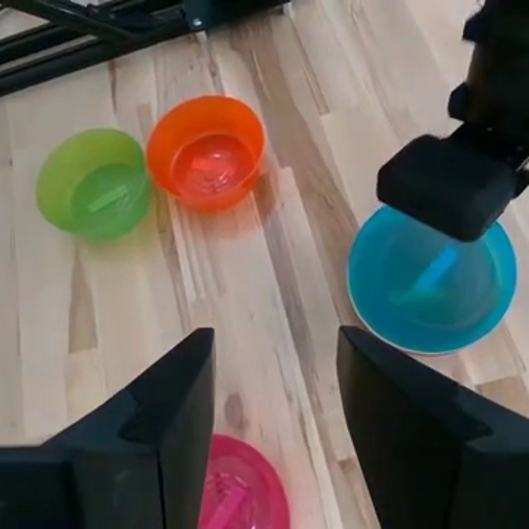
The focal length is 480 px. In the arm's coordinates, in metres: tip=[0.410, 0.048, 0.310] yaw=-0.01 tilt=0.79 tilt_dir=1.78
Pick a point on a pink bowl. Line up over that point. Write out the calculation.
Pink bowl: at (235, 492)
Spot straight below the gripper: (330, 434)
Offset right in the picture ≈ -0.079 m
Offset up in the picture ≈ -0.045 m
Picture right, in the arm's axes = (cos(yaw), sin(yaw)) = (cos(-0.01), sin(-0.01)) = (1.000, -0.010)
Picture up, in the arm's axes = (-sin(yaw), cos(yaw)) = (0.010, 1.000)
Move = offset right · picture right + offset up · picture up = -0.079 · (1.000, -0.010) + (-0.045) · (0.010, 1.000) = (-0.079, -0.044) m
Goal = tip + move = (0.410, 0.048) + (-0.079, -0.044) = (0.331, 0.004) m
Length of the move = √((-0.079)² + (-0.044)²) = 0.090 m
Lined up already (within 0.02 m)? 0.090 ≥ 0.02, so no
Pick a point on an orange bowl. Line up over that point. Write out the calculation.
Orange bowl: at (206, 152)
Spot straight below the gripper: (330, 434)
Offset right in the picture ≈ -0.109 m
Offset up in the picture ≈ 0.286 m
Picture right, in the arm's axes = (cos(yaw), sin(yaw)) = (cos(-0.01), sin(-0.01)) = (1.000, -0.010)
Picture up, in the arm's axes = (-sin(yaw), cos(yaw)) = (0.010, 1.000)
Move = offset right · picture right + offset up · picture up = -0.109 · (1.000, -0.010) + 0.286 · (0.010, 1.000) = (-0.106, 0.287) m
Goal = tip + move = (0.410, 0.048) + (-0.106, 0.287) = (0.304, 0.335) m
Length of the move = √((-0.106)² + 0.287²) = 0.306 m
Lined up already (within 0.02 m)? 0.306 ≥ 0.02, so no
